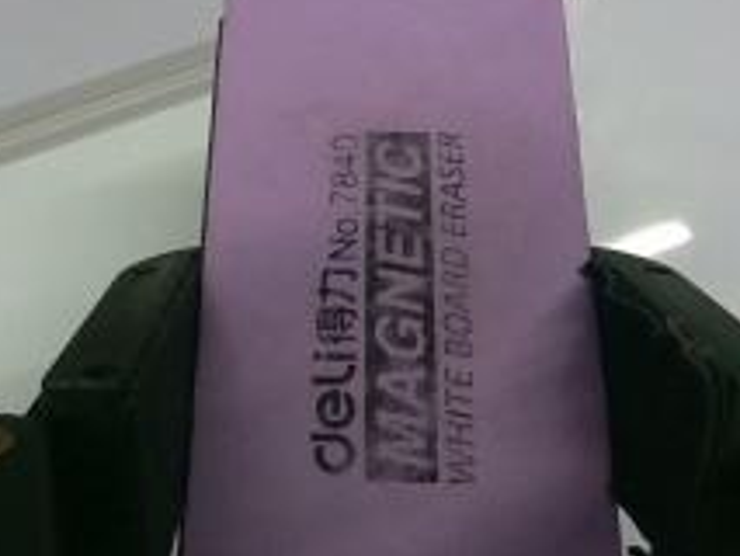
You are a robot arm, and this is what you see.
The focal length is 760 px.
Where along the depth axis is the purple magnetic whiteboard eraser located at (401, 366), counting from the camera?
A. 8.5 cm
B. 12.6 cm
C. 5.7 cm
A.
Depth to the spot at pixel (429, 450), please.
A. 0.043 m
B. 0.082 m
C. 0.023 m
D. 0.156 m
B.
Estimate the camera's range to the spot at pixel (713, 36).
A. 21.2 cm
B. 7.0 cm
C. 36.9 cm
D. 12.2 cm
A.
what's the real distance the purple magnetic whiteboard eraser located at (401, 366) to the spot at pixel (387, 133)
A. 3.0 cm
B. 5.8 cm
A.
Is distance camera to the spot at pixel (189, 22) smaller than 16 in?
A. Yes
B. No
A.
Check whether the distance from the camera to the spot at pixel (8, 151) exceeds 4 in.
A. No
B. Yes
B.
